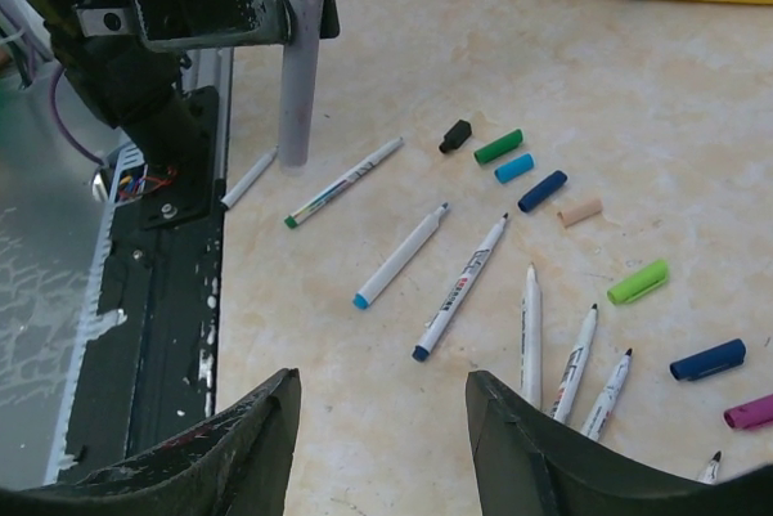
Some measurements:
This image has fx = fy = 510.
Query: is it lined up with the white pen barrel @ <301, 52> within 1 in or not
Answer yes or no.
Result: No.
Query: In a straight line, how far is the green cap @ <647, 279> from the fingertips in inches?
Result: 10 in.
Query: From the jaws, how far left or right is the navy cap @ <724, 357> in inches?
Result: Right 8 in.
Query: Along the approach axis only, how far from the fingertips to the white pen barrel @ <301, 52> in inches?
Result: 3 in.
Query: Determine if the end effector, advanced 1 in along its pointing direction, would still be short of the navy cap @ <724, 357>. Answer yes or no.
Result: Yes.
